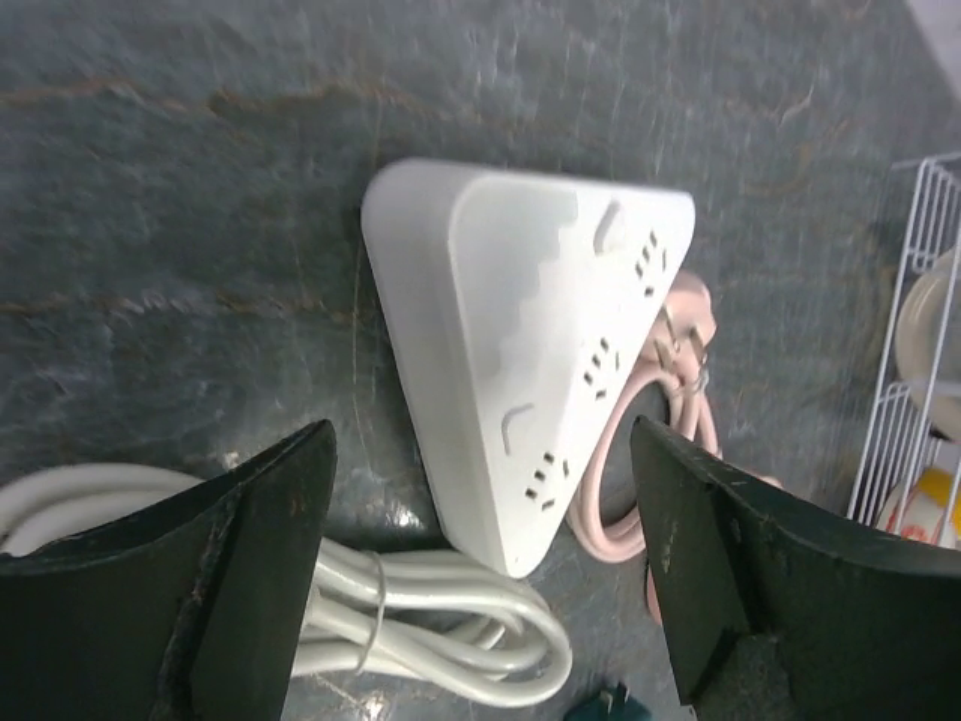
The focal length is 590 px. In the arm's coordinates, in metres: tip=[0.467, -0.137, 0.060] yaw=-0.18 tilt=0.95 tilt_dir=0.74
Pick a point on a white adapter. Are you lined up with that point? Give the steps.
White adapter: at (526, 281)
Where the gripper would land if it went straight down: (445, 422)
Gap right in the image ~ 0.015 m
Gap up in the image ~ 0.038 m
Image right, in the arm's axes = (cos(yaw), sin(yaw)) = (cos(-0.18), sin(-0.18)) = (0.984, -0.179)
Image up, in the arm's axes = (-sin(yaw), cos(yaw)) = (0.179, 0.984)
Move = gap right * image right + gap up * image up = 0.015 * (0.984, -0.179) + 0.038 * (0.179, 0.984) = (0.022, 0.035) m
New position = tip + move = (0.467, -0.137) + (0.022, 0.035) = (0.489, -0.102) m
Distance to move = sqrt(0.022**2 + 0.035**2) = 0.041 m
Lined up (within 0.02 m)? 0.041 >= 0.02, so no
